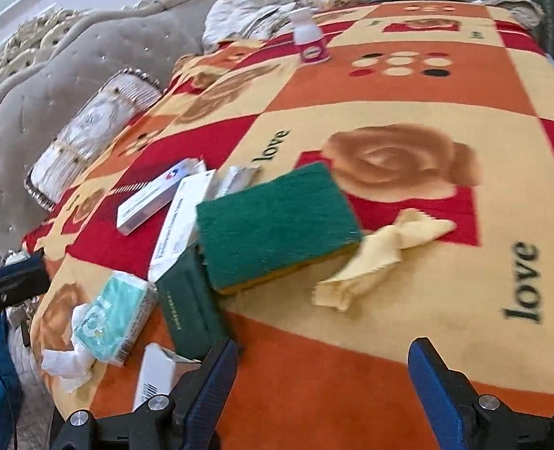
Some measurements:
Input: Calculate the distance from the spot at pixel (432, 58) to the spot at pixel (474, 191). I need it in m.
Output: 0.287 meters
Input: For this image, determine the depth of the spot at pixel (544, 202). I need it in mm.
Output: 148 millimeters
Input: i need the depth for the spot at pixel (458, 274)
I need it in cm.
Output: 14.8 centimeters
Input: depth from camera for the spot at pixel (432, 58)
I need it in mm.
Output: 342 millimeters
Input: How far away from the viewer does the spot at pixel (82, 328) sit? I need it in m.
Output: 0.203 meters
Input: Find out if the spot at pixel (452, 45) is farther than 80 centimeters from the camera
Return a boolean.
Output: false
